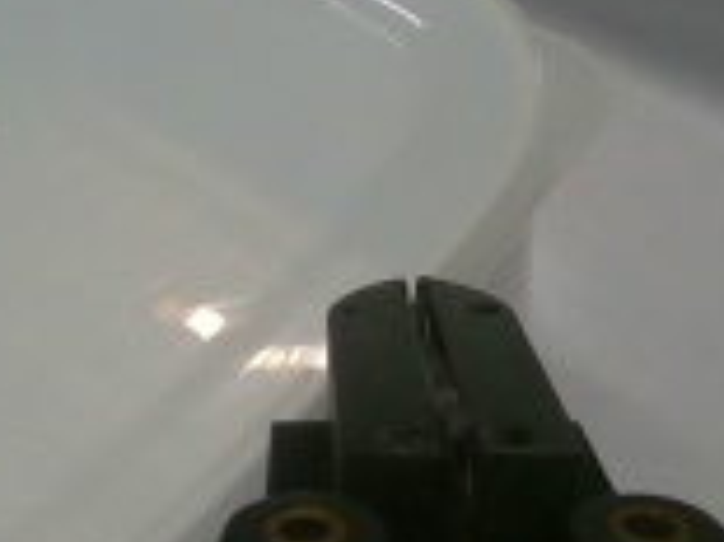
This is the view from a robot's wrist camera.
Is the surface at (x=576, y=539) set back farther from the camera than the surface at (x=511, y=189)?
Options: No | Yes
No
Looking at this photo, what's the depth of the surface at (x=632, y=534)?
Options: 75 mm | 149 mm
75 mm
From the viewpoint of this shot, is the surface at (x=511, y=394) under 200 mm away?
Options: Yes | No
Yes
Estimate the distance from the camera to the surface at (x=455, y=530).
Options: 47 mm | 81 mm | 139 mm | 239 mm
81 mm
